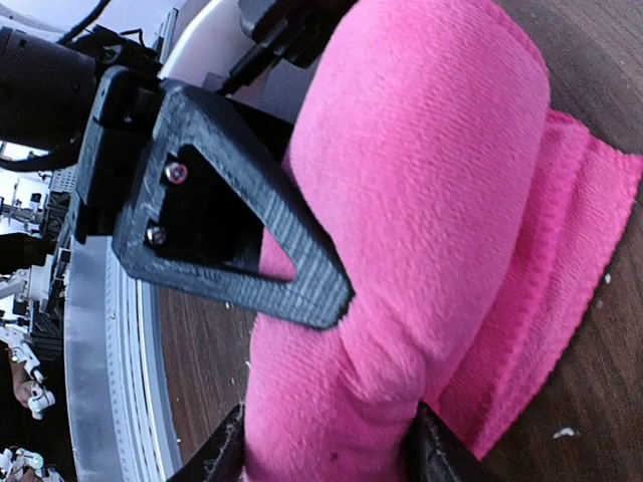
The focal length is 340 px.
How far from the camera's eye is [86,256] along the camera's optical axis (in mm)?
490

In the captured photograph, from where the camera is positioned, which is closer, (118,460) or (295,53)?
(295,53)

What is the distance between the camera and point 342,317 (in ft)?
0.224

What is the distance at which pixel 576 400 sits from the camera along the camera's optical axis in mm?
76

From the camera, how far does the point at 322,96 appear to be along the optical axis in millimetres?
74

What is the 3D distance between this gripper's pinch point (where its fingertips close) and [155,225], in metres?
0.080

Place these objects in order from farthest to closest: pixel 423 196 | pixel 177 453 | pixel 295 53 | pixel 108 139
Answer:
pixel 177 453
pixel 295 53
pixel 108 139
pixel 423 196

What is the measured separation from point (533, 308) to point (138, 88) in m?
0.141

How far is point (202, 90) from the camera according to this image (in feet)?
0.306

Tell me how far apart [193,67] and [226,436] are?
4.84 inches

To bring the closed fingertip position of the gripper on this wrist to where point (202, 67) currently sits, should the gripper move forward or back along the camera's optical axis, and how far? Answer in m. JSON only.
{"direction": "forward", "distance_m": 0.021}

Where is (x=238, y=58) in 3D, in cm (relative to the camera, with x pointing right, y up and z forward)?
(-3.4, 7.0, 11.7)

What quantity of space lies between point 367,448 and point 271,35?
0.129 m

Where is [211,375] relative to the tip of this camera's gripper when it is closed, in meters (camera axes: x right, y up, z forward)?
(-0.073, -0.030, 0.101)

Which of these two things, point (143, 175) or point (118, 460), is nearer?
point (143, 175)

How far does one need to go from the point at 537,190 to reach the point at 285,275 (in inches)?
3.16

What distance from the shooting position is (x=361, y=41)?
0.067 metres

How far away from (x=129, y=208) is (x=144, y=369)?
0.753 ft

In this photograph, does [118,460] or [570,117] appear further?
[118,460]

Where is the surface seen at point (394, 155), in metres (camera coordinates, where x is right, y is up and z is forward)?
(0.013, 0.016, 0.065)

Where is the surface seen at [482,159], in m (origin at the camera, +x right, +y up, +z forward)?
(0.032, 0.017, 0.064)

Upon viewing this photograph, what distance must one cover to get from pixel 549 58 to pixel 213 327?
8.77 inches

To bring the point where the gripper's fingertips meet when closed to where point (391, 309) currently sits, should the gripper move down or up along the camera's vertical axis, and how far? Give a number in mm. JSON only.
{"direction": "up", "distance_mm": 41}

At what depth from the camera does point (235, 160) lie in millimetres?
80

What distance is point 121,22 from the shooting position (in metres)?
0.535

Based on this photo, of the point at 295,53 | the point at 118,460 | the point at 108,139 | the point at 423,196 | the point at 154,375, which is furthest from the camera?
the point at 118,460

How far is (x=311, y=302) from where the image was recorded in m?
0.070
